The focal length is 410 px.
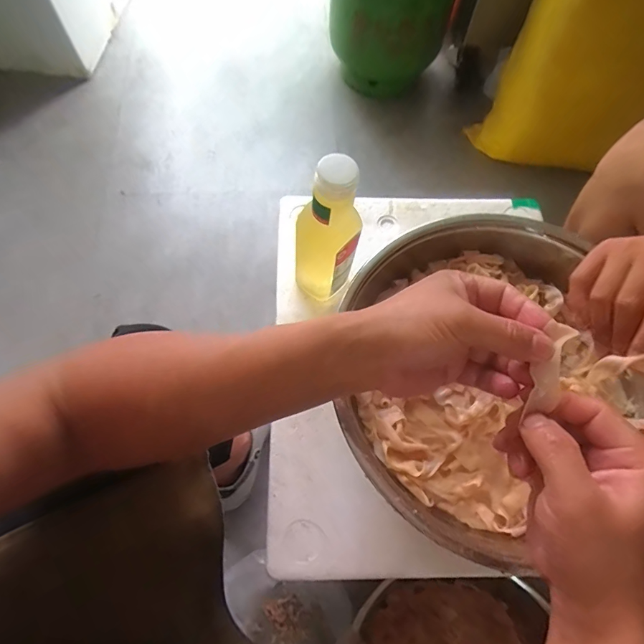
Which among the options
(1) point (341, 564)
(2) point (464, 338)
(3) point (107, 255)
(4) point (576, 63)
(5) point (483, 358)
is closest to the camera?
(2) point (464, 338)

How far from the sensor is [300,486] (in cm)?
45.3

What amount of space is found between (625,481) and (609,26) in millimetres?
909

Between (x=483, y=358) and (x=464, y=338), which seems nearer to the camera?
(x=464, y=338)

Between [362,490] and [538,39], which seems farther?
[538,39]

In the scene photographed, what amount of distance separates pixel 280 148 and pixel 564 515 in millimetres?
1059

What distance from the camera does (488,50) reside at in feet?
3.683

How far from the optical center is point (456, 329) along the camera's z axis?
0.827 ft

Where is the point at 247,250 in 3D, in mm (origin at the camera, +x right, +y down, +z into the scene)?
(-186, -178, 1037)

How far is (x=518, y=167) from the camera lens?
1.093 meters

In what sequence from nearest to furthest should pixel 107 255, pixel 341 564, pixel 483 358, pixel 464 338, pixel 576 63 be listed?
pixel 464 338, pixel 483 358, pixel 341 564, pixel 576 63, pixel 107 255

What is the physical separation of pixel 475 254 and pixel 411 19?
2.533 ft

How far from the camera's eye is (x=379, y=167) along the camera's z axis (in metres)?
1.124

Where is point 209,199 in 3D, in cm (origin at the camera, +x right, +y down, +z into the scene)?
(-29.1, -31.5, 106.7)

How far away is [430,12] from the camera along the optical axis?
0.966m

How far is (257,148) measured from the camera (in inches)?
42.54

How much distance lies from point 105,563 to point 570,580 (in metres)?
0.344

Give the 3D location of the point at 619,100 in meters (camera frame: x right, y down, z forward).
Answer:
(0.623, -0.466, 0.869)

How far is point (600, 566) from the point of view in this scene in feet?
0.716

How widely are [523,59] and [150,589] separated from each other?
1.152 m

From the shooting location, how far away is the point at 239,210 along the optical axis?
104.5 centimetres

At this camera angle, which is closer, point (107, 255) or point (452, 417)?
point (452, 417)

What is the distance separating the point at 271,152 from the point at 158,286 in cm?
45.2
